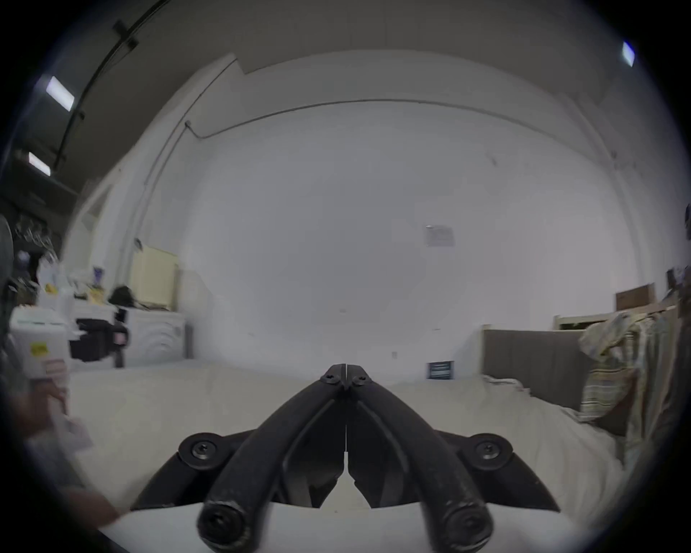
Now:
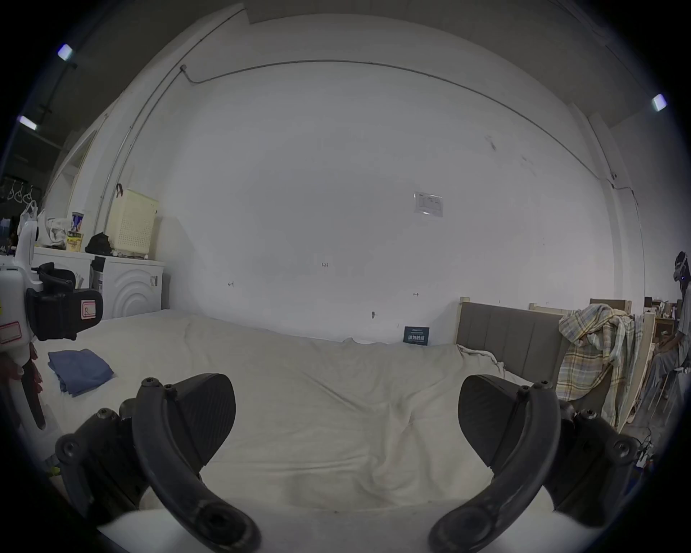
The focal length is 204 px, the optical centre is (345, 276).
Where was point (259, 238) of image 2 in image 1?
[276, 288]
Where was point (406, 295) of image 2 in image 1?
[426, 331]
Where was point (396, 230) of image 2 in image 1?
[409, 268]
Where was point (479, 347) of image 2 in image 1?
[504, 375]
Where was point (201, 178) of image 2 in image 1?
[215, 231]
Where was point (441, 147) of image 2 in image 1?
[442, 175]
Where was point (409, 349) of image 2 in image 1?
[433, 385]
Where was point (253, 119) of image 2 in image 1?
[259, 171]
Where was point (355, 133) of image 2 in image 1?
[357, 175]
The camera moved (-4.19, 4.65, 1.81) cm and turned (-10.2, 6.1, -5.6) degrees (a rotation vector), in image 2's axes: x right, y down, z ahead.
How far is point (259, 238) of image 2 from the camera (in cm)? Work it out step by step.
Match in image 1: (276, 288)
Lens distortion: small
Corrected for the turn = (276, 288) rotated by (10.2, -6.1, 5.6) degrees = (251, 243)
Disparity in x = 251 - 259 = -8 px, too small to triangulate
Depth by eye ≈ 129.6 cm
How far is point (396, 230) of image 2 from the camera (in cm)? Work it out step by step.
Match in image 1: (409, 268)
Lens distortion: small
Corrected for the turn = (409, 268) rotated by (10.2, -6.1, 5.6) degrees = (389, 237)
Disparity in x = 389 - 396 = -7 px, too small to triangulate
Depth by eye ≈ 131.1 cm
